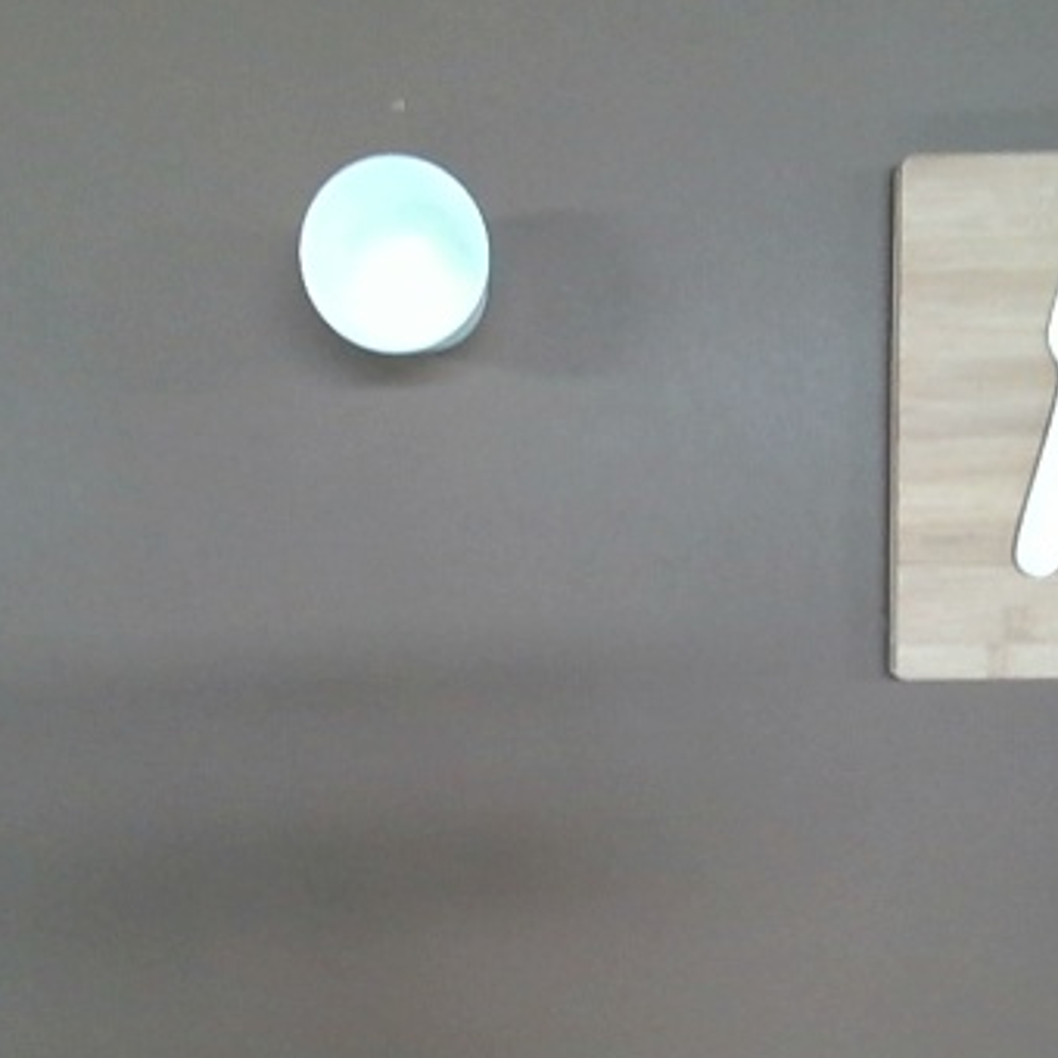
- is the cup thinner than 3.3cm across
- no
